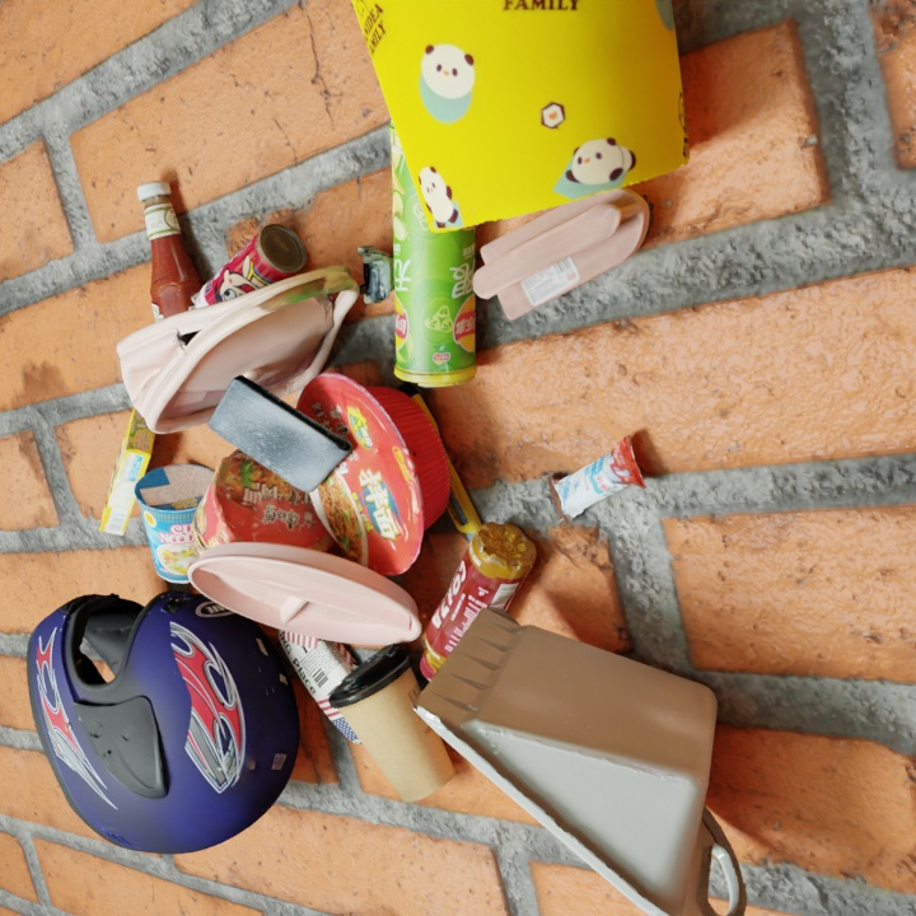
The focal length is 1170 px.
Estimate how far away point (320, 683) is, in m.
1.214
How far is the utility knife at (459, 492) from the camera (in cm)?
106.2
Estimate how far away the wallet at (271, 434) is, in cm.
105.4
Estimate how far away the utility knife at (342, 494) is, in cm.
115.8
